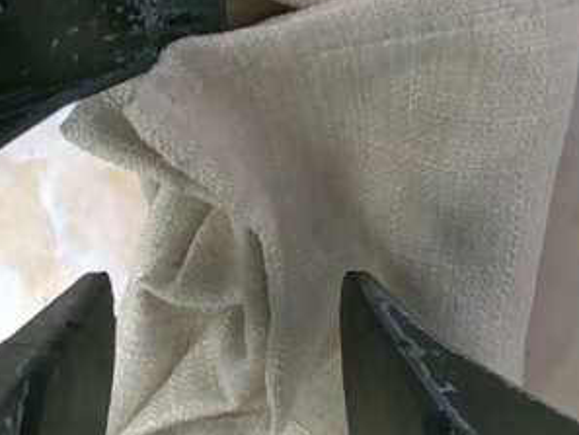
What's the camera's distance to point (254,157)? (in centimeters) Looks like 13.6 centimeters.
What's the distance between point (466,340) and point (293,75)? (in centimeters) Roughly 5.5 centimeters.
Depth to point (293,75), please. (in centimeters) About 12.8 centimeters.
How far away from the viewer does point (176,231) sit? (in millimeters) About 161 millimeters from the camera.
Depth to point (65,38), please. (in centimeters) I'd say 11.5 centimeters.
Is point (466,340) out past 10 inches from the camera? No.
